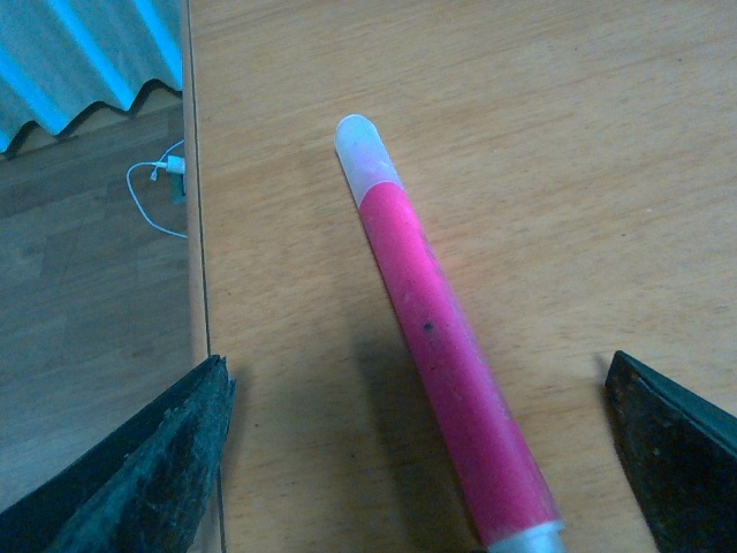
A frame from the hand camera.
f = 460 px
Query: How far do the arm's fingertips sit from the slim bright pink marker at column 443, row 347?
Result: I estimate 8mm.
